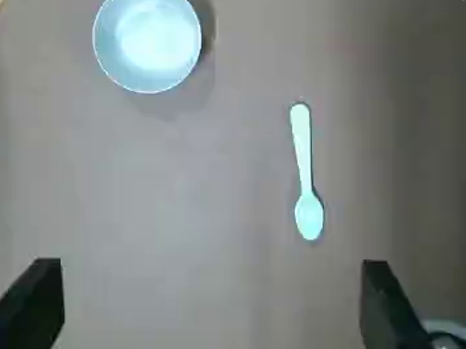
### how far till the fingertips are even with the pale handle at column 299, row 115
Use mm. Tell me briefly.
Looks like 440 mm.

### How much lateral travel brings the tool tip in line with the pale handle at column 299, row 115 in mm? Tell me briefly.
About 67 mm to the right.

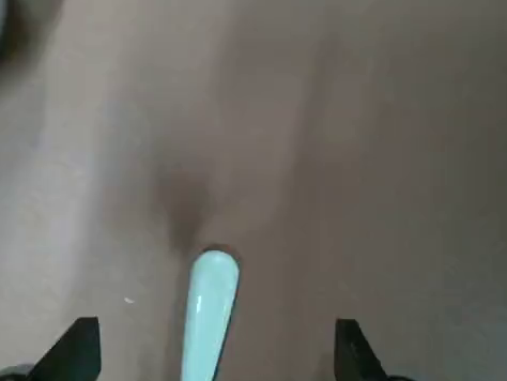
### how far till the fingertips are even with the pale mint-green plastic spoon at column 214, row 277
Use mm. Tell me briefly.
Looks like 47 mm.

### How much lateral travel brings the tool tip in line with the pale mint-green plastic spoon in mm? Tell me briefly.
About 6 mm to the left.

